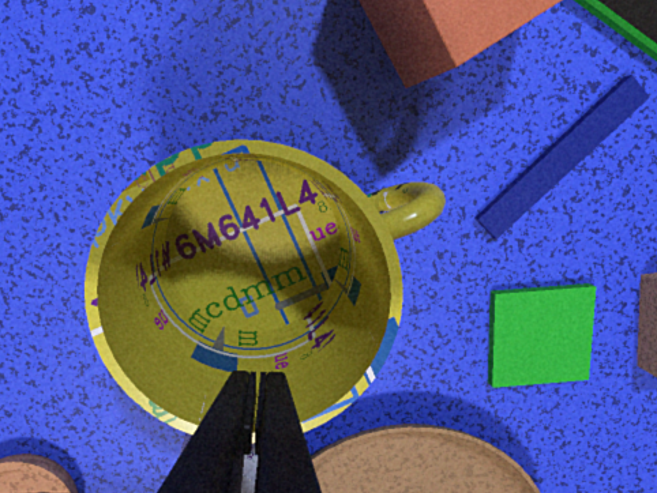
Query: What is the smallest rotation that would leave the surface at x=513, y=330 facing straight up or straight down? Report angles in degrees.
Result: 0 degrees
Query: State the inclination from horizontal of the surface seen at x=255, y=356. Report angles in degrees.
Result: 85 degrees
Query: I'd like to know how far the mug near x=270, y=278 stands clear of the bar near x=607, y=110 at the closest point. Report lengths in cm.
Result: 4.6cm
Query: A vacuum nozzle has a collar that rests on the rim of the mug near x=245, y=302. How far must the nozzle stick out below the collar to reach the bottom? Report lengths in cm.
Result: 8.0cm
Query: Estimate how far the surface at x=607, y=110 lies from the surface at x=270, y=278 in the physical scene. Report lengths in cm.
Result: 17.2cm
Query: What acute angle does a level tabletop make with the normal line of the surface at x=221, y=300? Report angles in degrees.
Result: 90 degrees
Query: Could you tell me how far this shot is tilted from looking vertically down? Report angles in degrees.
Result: 14 degrees
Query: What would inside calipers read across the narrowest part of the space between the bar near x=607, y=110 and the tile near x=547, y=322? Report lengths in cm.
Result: 2.7cm
